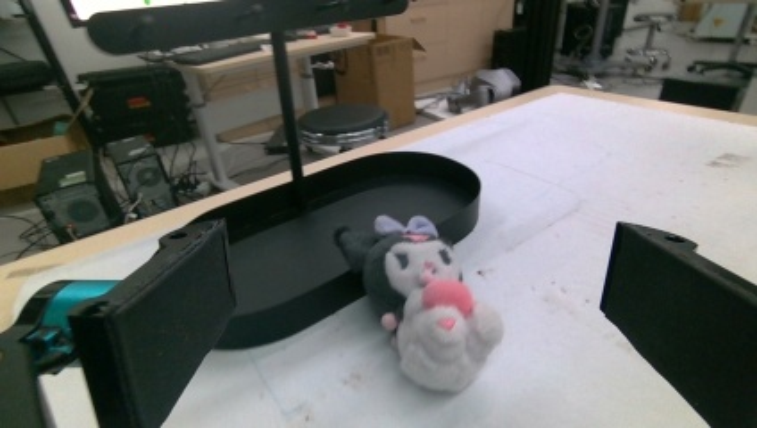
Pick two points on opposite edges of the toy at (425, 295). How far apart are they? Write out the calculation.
Physical size ≈ 11.9 cm
Opposite edges: (384, 216), (470, 382)
Apparent size = √((470 − 384)² + (382 − 216)²) = 187 px
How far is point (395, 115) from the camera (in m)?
2.31
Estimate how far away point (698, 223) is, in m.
0.33
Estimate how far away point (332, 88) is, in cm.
247.5
